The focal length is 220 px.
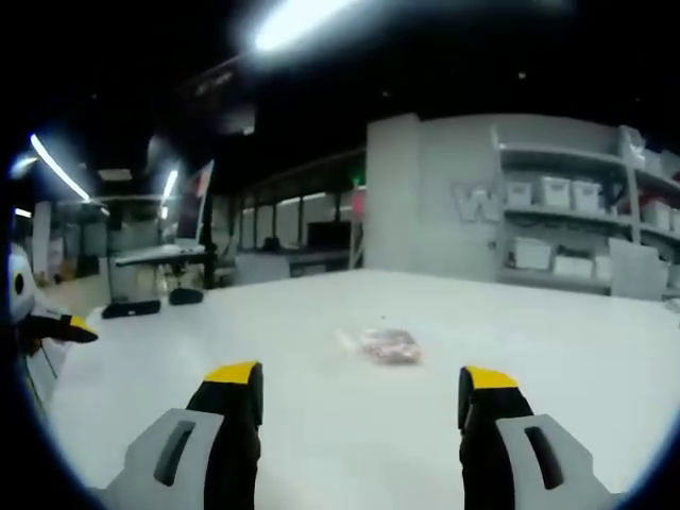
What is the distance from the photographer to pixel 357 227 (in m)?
2.743

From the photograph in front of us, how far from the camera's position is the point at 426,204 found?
2.540 metres

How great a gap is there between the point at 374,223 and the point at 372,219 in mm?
61

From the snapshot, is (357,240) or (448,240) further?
(357,240)

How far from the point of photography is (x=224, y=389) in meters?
0.068

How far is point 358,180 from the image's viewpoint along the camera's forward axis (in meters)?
3.413

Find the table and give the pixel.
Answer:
(553, 361)

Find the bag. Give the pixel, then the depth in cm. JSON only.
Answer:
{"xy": [390, 344], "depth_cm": 27.7}

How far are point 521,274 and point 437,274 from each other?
3.478 feet

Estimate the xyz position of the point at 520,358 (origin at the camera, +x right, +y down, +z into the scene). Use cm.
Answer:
(23.5, 13.5, 23.6)

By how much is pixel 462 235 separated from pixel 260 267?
229.4cm

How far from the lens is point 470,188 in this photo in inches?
88.18

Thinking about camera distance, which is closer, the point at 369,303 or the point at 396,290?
the point at 369,303

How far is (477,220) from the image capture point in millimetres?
2228

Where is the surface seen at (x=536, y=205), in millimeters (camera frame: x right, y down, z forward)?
(1663, -540, 1520)

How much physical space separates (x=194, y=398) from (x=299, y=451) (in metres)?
0.116

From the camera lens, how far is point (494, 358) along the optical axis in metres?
0.250

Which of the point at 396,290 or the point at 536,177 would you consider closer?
the point at 396,290

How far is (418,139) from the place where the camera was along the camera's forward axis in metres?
2.399
